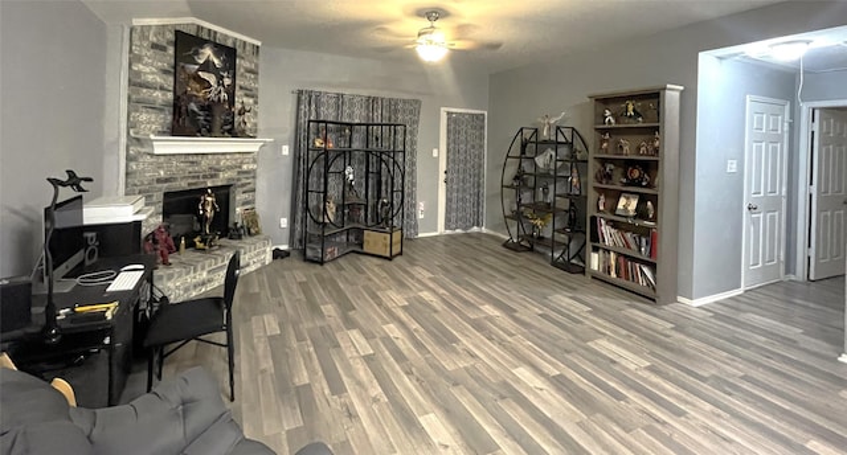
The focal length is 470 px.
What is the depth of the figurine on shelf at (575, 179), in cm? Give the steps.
Endpoints: (573, 163), (577, 195)
Real size ≈ 39.4 cm
Apparent size = sqrt((577 - 573)^2 + (195 - 163)^2) = 32 px
Distance = focal length * real size / apparent size = 470 * 39.4 / 32 = 578.7 cm
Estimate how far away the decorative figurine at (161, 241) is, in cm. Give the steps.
Endpoints: (163, 222), (163, 265)
Real size ≈ 38.0 cm
Apparent size = 265 - 222 = 43 px
Distance = focal length * real size / apparent size = 470 * 38.0 / 43 = 415.3 cm
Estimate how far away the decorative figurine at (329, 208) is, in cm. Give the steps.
Endpoints: (330, 197), (329, 222)
Real size ≈ 32.9 cm
Apparent size = sqrt((330 - 329)^2 + (222 - 197)^2) = 25 px
Distance = focal length * real size / apparent size = 470 * 32.9 / 25 = 618.5 cm
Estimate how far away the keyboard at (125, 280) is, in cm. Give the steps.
Endpoints: (106, 291), (144, 271)
Real size ≈ 22.5 cm
Apparent size = sqrt((144 - 106)^2 + (291 - 271)^2) = 43 px
Distance = focal length * real size / apparent size = 470 * 22.5 / 43 = 245.9 cm
